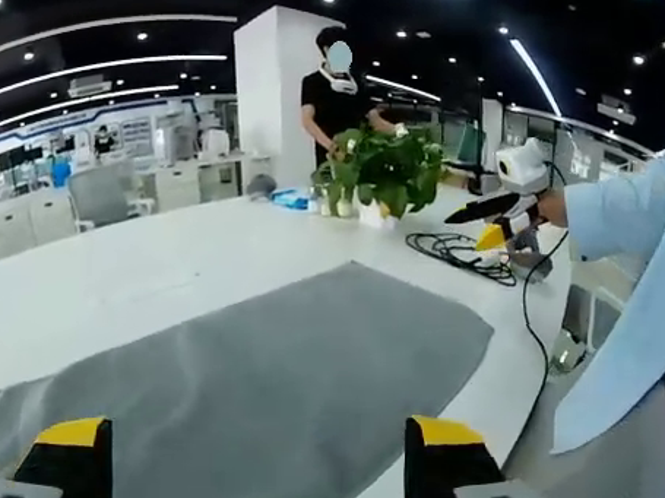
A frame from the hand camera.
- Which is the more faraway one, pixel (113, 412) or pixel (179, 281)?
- pixel (179, 281)
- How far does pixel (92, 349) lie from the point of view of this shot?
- approximately 33 cm
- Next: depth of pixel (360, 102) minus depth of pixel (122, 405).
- approximately 158 cm
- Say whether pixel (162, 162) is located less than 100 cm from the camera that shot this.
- no
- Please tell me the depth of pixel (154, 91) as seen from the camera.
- approximately 524 cm
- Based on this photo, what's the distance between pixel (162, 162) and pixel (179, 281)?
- approximately 300 cm
